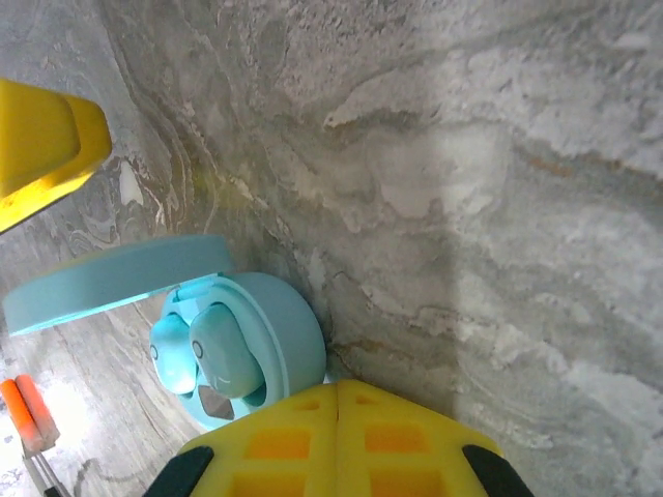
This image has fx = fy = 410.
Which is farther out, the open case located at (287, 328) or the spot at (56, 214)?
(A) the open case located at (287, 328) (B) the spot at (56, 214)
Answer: B
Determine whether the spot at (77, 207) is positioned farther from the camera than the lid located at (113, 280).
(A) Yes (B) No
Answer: A
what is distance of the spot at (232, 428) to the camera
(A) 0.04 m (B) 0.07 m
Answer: B
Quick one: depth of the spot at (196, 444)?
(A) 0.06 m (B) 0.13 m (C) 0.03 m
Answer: A
